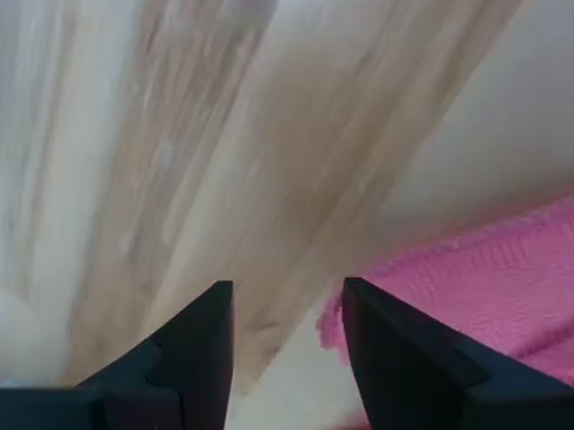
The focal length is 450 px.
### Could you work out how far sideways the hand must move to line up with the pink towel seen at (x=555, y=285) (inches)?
right by 2.4 inches

